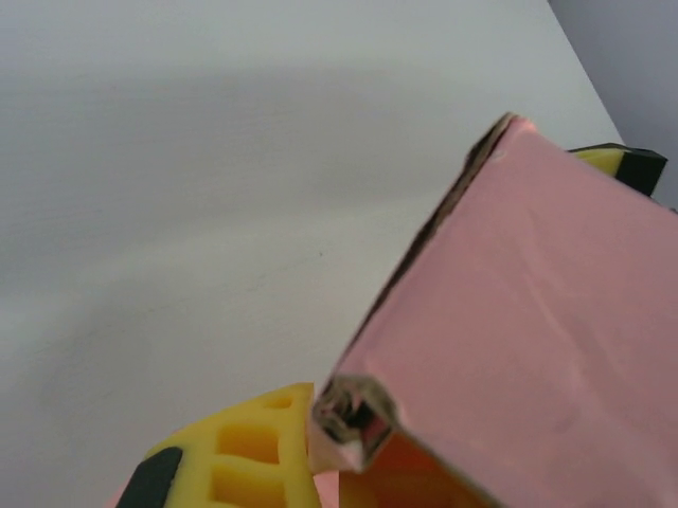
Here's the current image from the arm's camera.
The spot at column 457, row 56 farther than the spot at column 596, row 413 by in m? 0.360 m
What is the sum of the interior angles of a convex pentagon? The interior angles of a convex pentagon sum to 540 degrees.
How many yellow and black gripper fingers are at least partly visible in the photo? Two
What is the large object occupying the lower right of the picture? A pink cardboard box
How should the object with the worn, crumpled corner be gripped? Gently, to avoid crushing it further
